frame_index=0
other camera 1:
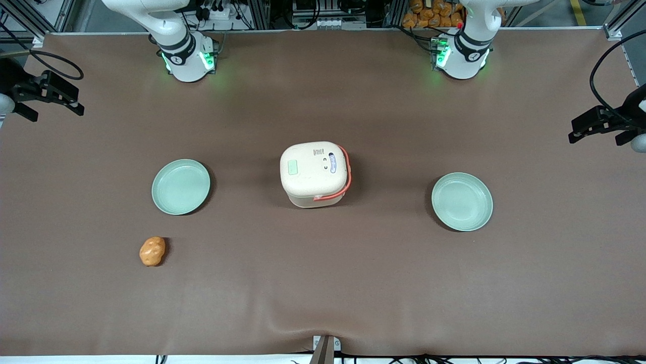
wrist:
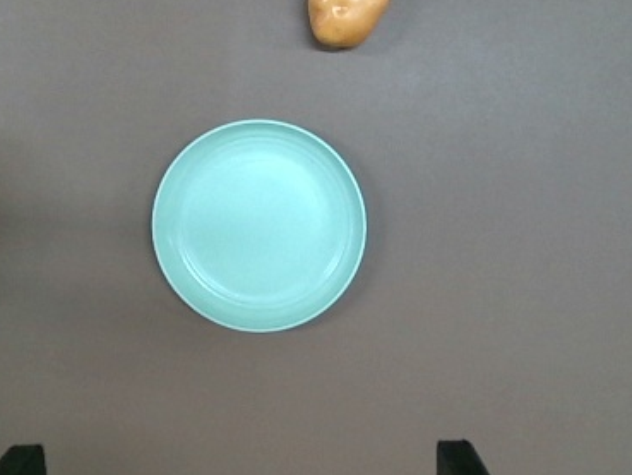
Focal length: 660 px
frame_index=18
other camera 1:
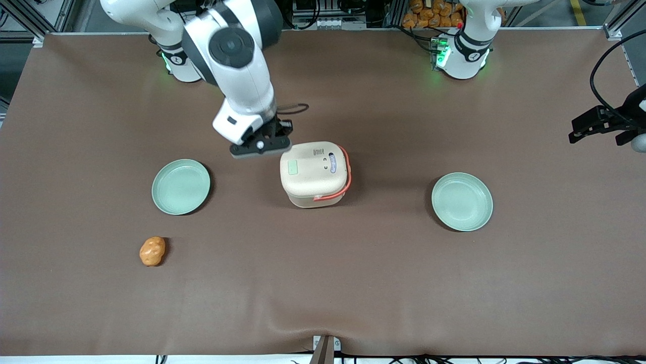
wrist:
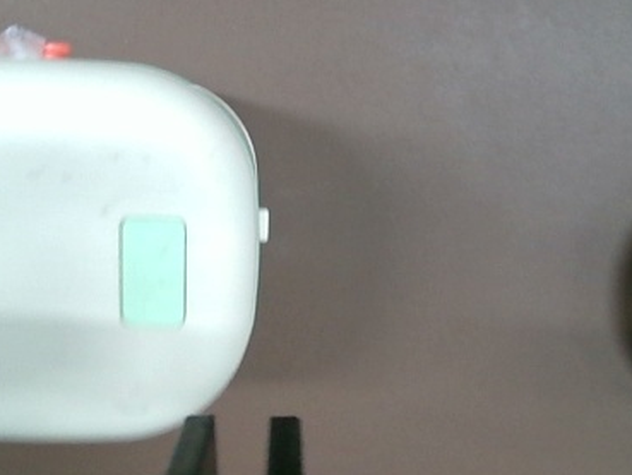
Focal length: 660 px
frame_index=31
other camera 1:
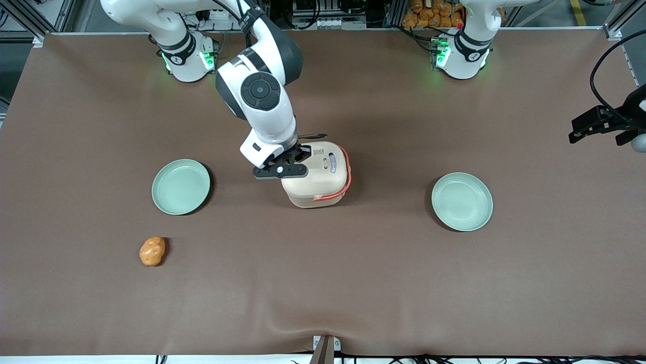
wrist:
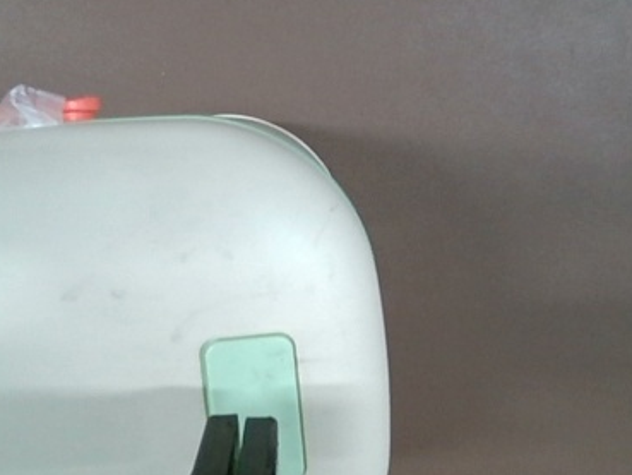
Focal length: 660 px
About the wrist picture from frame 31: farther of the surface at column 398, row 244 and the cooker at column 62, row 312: surface at column 398, row 244
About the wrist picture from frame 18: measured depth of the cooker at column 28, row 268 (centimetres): 25.3
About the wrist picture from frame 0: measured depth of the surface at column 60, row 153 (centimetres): 62.3
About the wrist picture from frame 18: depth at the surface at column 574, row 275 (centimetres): 46.2
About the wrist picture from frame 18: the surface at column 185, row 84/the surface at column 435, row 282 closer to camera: surface at column 185, row 84
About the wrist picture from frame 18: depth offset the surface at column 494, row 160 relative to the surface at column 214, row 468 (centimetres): 27.0
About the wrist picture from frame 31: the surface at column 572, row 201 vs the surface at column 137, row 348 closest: surface at column 137, row 348
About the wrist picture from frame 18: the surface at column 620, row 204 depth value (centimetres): 45.4
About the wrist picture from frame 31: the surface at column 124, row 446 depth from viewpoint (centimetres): 18.4
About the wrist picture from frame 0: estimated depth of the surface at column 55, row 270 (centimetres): 64.0
